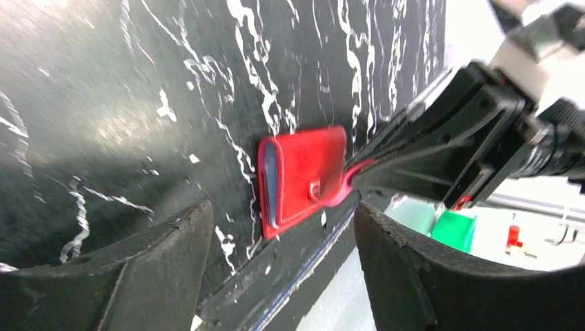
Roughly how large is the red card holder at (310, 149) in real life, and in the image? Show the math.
Real span ≈ 7.0 cm
Opposite edges: (299, 132), (308, 216)
Span in pixels = √((308 - 299)² + (216 - 132)²) = 84 px
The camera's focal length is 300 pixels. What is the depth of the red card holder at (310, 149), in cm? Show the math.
Depth = focal length × real span / span in pixels = 300 × 7.0 / 84 = 25.0 cm
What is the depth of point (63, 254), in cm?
13.5
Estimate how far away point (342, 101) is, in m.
0.310
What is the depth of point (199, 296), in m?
0.203
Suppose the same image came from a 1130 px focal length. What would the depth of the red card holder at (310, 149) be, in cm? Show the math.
Depth = focal length × real span / span in pixels = 1130 × 7.0 / 84 = 94.2 cm
